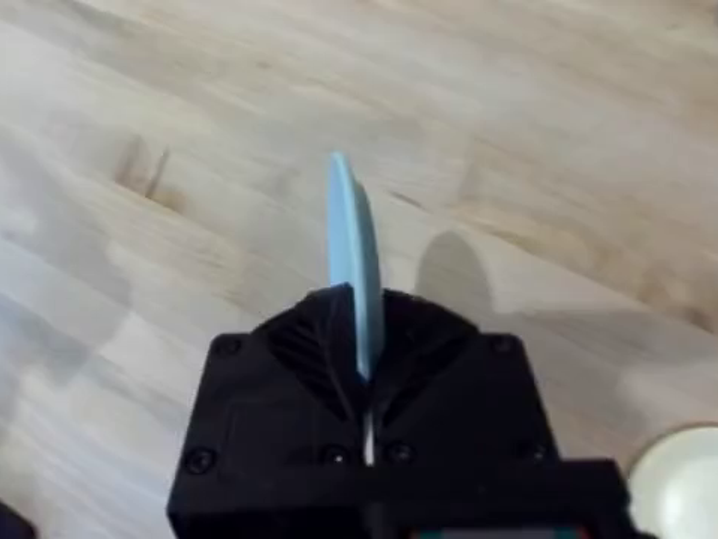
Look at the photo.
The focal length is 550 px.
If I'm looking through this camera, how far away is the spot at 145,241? 47.4 cm.
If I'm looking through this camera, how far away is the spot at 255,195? 45.7 cm.
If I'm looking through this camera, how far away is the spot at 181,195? 47.1 cm.
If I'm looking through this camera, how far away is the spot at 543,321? 39.8 cm.
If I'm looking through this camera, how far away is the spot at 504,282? 40.6 cm.
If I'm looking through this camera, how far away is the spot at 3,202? 51.1 cm.
